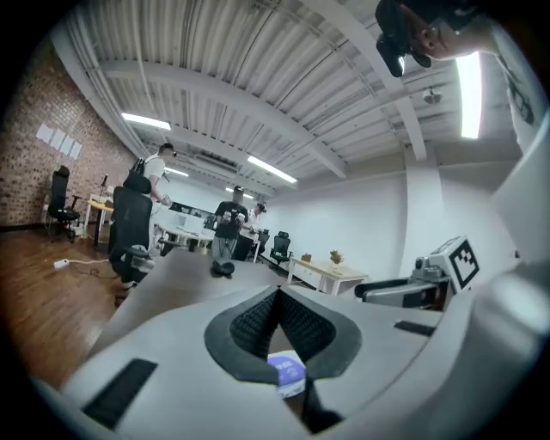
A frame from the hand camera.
Is pixel (198, 142) nearer to the point the photo was taken from than pixel (383, 254)?
Answer:
no
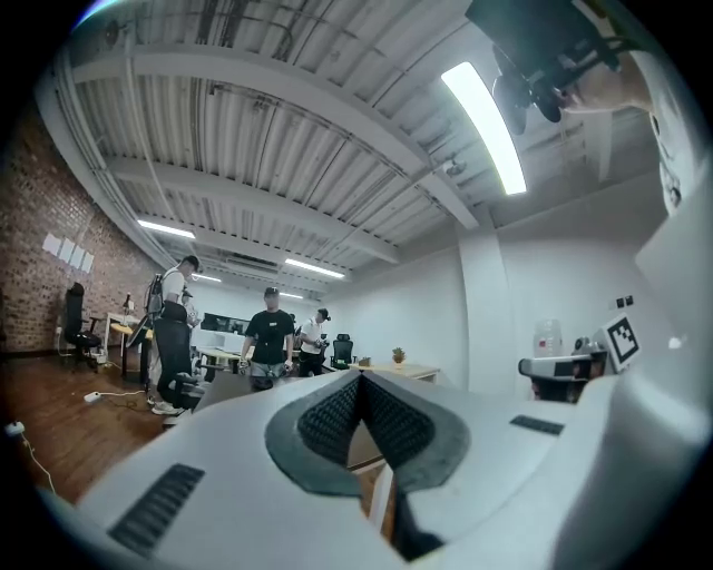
Is pixel (289, 295) nearer to the point the photo was taken from than pixel (349, 222)?
Answer:
no
